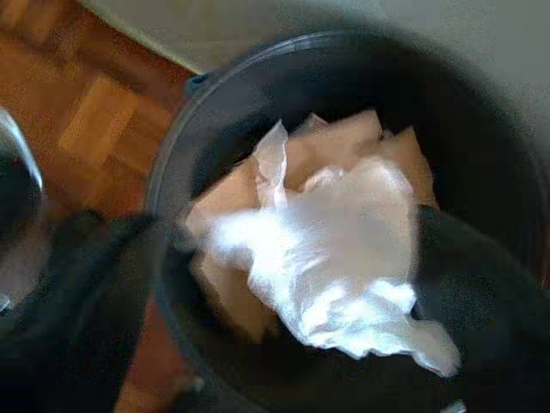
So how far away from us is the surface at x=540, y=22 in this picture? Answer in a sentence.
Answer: From the lens, the surface at x=540, y=22 is about 194mm away.
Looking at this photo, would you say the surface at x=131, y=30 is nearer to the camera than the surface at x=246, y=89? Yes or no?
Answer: no
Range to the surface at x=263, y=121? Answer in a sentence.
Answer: The depth of the surface at x=263, y=121 is 345mm.
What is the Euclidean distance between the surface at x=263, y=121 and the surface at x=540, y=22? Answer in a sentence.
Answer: The surface at x=263, y=121 and the surface at x=540, y=22 sit about 221mm from each other.
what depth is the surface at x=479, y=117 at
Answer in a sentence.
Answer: Looking through the camera, the surface at x=479, y=117 is about 264mm away.
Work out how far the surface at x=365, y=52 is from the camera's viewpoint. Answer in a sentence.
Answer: The surface at x=365, y=52 is at a depth of 277mm.
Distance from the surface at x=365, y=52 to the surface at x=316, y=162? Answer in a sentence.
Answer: The surface at x=316, y=162 and the surface at x=365, y=52 are 102mm apart.
